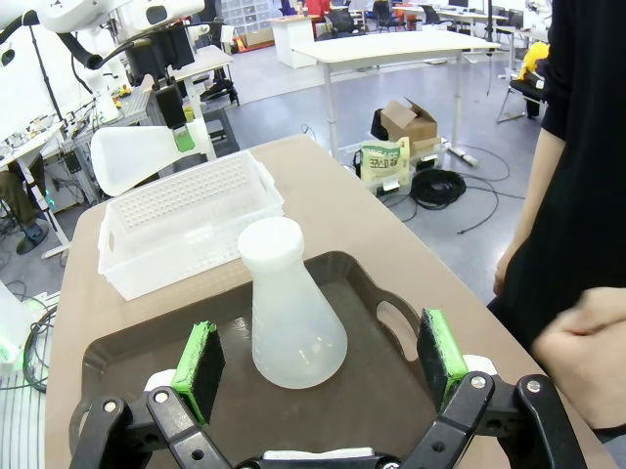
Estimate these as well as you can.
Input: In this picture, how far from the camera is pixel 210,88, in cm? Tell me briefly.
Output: The z-distance from the camera to pixel 210,88 is 383.0 centimetres.
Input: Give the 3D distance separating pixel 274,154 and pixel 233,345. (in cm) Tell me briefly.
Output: The vector from pixel 274,154 to pixel 233,345 has a length of 48.3 centimetres.
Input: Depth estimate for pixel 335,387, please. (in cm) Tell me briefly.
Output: Pixel 335,387 sits 34.6 centimetres from the camera.
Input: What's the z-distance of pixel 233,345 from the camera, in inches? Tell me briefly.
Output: Relative to the camera, pixel 233,345 sits at a depth of 15.9 inches.
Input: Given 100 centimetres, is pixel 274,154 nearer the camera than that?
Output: Yes.
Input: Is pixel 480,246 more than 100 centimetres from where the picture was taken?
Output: Yes.
